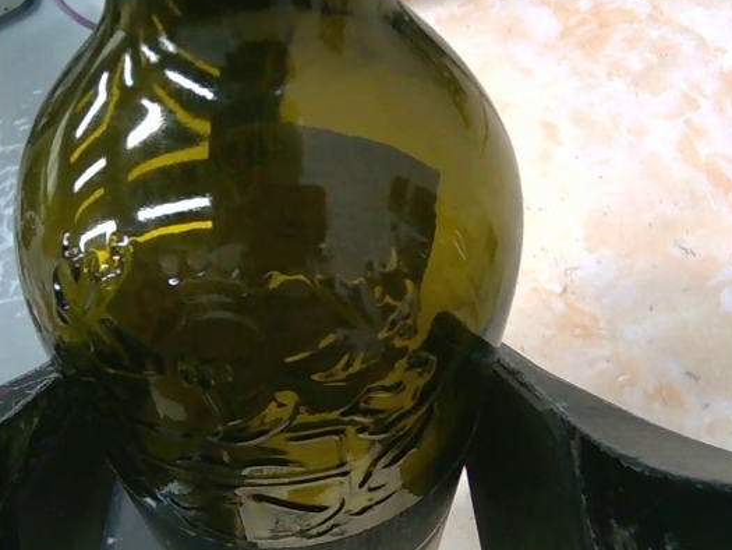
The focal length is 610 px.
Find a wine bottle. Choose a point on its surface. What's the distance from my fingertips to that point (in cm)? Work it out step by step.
Where the fingertips would meet: at (296, 336), depth ≈ 14.9 cm
Wine bottle: at (269, 205), depth ≈ 7.2 cm
Forward = object depth - fingertip depth = 7.2 - 14.9 = -7.7 cm
Right of the fingertips ≈ -0.1 cm
Down from the fingertips ≈ -2.6 cm
Total distance = sqrt(forward^2 + right^2 + down^2) = sqrt((-7.7)^2 + (-0.1)^2 + (-2.6)^2) = 8.1 cm
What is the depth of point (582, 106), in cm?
34.2
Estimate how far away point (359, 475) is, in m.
0.092
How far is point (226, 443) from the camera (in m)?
0.085
